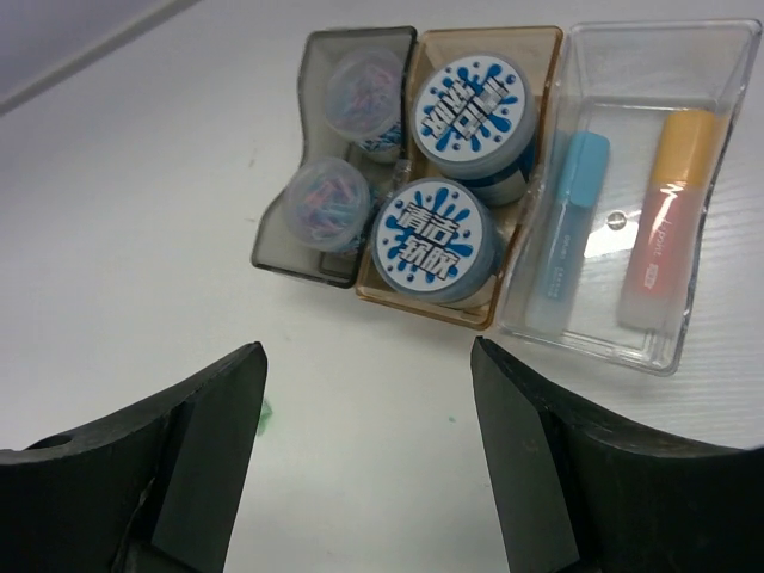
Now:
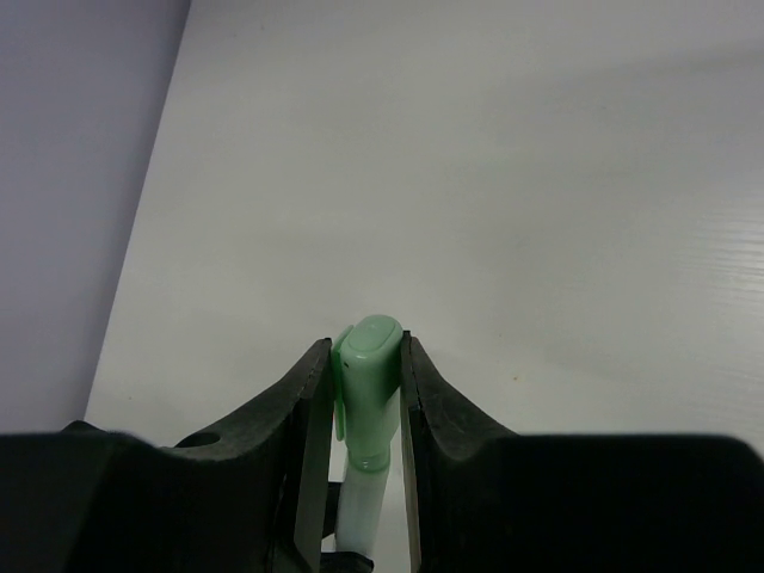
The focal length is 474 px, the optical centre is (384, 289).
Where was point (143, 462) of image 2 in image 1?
on the gripper
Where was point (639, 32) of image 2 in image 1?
[179, 238]
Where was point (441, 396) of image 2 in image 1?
on the gripper
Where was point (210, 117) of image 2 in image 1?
out of view
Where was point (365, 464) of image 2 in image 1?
moved
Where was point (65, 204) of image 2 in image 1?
out of view
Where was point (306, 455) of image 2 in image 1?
on the gripper
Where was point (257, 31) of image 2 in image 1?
out of view
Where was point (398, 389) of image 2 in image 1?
moved
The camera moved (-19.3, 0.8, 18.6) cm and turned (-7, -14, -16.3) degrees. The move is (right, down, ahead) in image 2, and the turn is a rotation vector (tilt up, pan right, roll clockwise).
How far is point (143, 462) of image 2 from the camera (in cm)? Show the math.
Match in image 1: it moves with the camera, so can't triangulate
Estimated depth ≈ 3.9 cm
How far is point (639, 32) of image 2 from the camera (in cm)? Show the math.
Match in image 1: (179, 238)
Lens distortion: small
Corrected for the turn = (179, 238) rotated by (7, 14, 16.3) degrees = (330, 146)
Shift in x = 330 − 639 = -309 px
Pixels from centre = 330 − 384 = -54 px
Depth = (focal length × move right − pixels from centre × move ahead) ÷ shift = (474 × (-19.3) − (-54) × 18.6) ÷ (-309) = (-9148.2 − (-1004.4)) ÷ (-309) = -8143.8 ÷ (-309) = 26.4 cm
